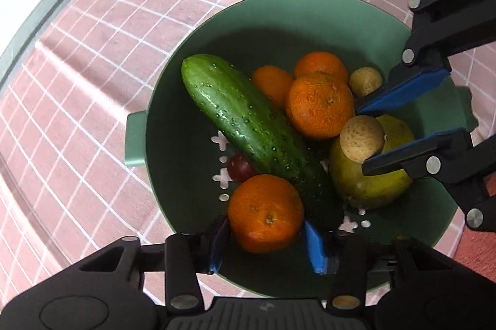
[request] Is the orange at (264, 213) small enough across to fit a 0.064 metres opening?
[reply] Yep
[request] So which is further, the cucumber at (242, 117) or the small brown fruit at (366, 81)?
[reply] The small brown fruit
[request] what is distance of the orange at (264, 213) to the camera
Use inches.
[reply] 5.6 inches
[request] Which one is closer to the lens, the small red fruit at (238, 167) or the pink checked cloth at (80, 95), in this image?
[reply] The small red fruit
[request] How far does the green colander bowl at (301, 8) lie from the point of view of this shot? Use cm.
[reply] 17.7 centimetres
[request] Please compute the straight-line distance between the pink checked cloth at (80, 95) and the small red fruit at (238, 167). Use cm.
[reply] 20.7 centimetres
